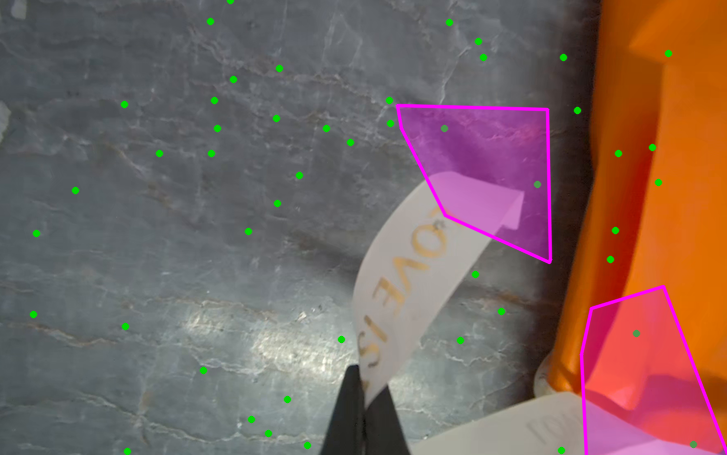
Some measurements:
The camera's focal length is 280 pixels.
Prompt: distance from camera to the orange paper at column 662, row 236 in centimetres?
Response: 15.4 cm from the camera.

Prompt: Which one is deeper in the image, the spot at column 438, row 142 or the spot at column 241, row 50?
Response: Probably the spot at column 438, row 142.

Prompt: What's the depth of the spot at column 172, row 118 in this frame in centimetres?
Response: 13.3 cm, roughly.

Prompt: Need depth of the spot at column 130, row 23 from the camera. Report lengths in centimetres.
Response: The depth is 12.5 cm.

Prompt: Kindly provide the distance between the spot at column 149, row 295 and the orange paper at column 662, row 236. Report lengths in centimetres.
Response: Estimated: 27.2 cm.

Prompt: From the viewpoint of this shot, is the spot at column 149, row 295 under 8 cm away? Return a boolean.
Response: false

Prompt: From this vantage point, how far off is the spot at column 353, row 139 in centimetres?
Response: Roughly 15.3 cm from the viewpoint.

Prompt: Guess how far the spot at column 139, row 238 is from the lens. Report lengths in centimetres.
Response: Roughly 13.5 cm.

